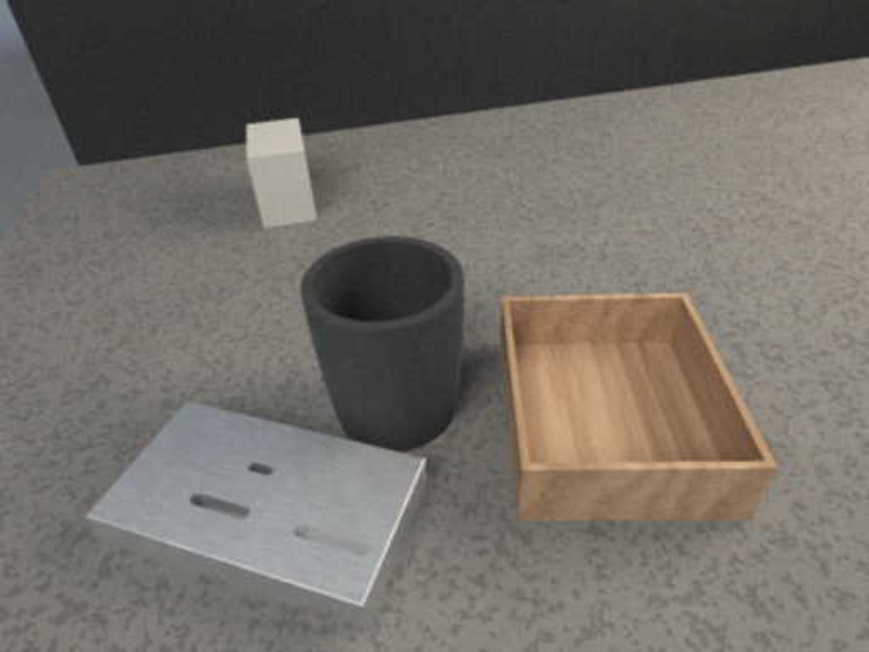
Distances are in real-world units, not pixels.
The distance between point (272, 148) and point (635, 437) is 30.9 centimetres.
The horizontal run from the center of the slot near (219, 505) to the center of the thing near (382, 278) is 9.5 centimetres.
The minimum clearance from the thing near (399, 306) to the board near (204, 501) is 0.8 centimetres.
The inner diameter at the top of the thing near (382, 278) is 5.9 centimetres.
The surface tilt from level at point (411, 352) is 89 deg.
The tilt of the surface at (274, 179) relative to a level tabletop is 90 deg.
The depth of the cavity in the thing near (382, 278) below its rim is 7.4 centimetres.
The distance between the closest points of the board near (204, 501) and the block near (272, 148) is 19.4 centimetres.
